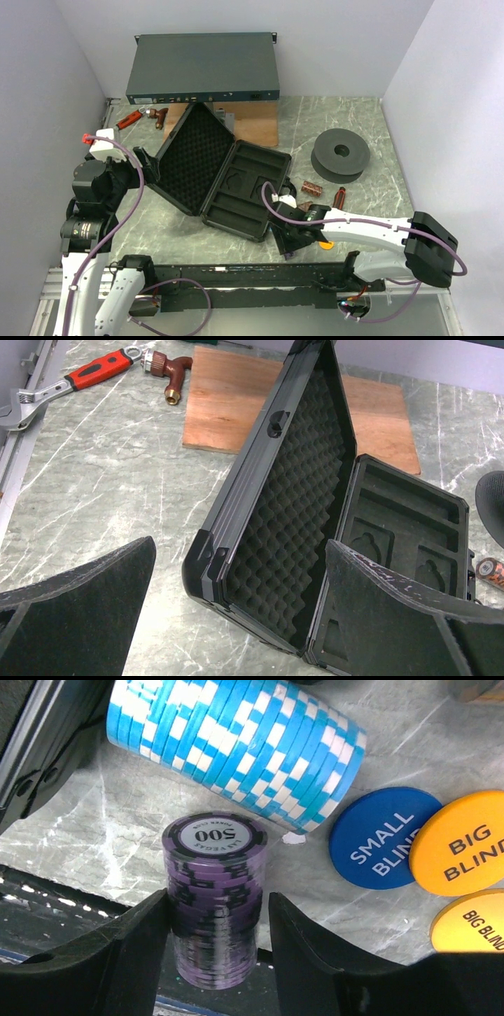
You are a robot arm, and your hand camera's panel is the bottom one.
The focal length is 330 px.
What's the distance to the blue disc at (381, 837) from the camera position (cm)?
roughly 13.8 centimetres
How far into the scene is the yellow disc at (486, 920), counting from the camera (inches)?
roughly 6.2 inches
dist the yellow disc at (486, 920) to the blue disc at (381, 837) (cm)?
roughly 7.3 centimetres
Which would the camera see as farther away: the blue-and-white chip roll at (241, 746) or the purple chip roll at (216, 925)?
the purple chip roll
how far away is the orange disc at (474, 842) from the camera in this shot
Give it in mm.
roughly 131 millimetres
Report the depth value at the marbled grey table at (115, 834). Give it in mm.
roughly 154 millimetres
